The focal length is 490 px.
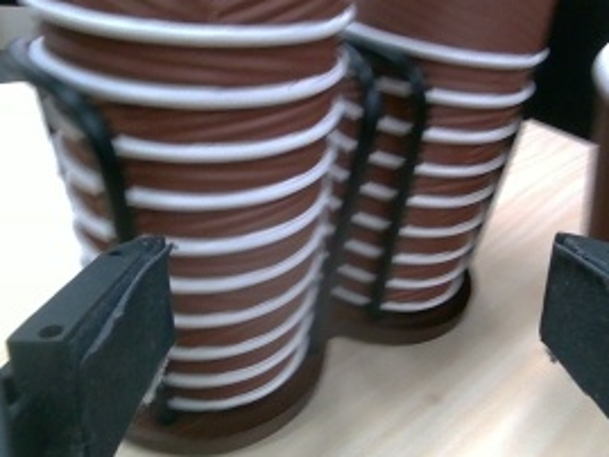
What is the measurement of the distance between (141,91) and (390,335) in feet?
0.531

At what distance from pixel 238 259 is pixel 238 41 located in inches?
2.40

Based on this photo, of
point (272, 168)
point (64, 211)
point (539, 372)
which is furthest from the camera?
point (64, 211)

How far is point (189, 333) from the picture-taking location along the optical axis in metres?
0.155

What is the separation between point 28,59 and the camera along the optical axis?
0.396ft

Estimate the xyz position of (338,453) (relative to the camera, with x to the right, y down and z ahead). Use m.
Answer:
(0.013, 0.085, 0.184)

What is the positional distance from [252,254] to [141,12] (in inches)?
2.75

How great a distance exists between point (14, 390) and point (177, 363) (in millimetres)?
101

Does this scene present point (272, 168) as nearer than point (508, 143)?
Yes

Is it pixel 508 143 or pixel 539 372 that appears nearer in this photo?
pixel 508 143

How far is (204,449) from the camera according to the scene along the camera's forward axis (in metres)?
0.174

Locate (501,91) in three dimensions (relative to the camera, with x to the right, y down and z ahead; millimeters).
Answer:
(73, -51, 181)

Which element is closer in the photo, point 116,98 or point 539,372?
point 116,98

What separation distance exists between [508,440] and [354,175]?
0.417 ft

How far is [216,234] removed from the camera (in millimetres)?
135

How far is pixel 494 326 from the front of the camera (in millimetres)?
251

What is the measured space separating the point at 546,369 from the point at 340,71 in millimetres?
178

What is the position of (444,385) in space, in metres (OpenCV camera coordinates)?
(0.062, 0.070, 0.216)

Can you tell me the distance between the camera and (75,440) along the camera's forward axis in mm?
67

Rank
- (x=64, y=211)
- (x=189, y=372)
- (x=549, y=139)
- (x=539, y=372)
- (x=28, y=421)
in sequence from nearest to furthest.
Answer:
(x=28, y=421) → (x=189, y=372) → (x=539, y=372) → (x=64, y=211) → (x=549, y=139)

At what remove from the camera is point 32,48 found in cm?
12.5

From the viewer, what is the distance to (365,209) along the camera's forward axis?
208 millimetres

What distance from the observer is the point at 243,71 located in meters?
0.114
